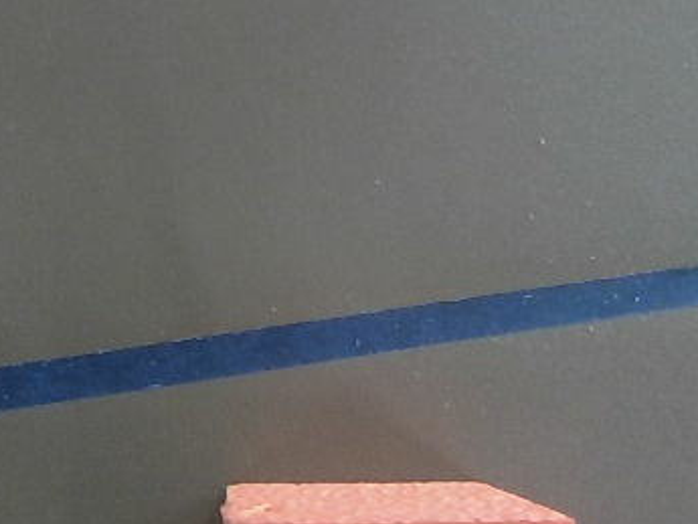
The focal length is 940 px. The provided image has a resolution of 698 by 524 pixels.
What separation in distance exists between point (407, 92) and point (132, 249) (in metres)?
0.077

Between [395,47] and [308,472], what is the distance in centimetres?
10.5

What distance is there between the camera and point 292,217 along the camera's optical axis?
22.4 centimetres

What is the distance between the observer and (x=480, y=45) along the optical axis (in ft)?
0.775

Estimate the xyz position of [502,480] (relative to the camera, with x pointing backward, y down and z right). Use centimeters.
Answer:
(-22.2, 5.1, 3.6)

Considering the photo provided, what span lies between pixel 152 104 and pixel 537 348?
109 millimetres

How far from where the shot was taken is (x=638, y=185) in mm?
237

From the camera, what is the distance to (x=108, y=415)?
0.696 feet

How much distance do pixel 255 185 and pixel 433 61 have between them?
0.180ft

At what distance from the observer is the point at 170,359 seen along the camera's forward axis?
8.49 inches

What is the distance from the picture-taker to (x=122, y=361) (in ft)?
0.703

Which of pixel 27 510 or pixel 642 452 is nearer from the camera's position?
pixel 27 510

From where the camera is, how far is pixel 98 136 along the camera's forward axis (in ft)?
0.723

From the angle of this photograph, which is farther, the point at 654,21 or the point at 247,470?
the point at 654,21

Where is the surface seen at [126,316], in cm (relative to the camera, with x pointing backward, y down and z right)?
(-21.6, 1.2, -5.1)

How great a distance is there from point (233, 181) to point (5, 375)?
6.7 cm

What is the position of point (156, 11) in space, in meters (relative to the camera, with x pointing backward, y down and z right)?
(-0.226, -0.061, -0.047)

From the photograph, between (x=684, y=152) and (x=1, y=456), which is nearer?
(x=1, y=456)

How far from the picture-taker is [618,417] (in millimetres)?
228

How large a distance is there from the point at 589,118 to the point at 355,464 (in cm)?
10.4

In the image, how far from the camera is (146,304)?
217 mm
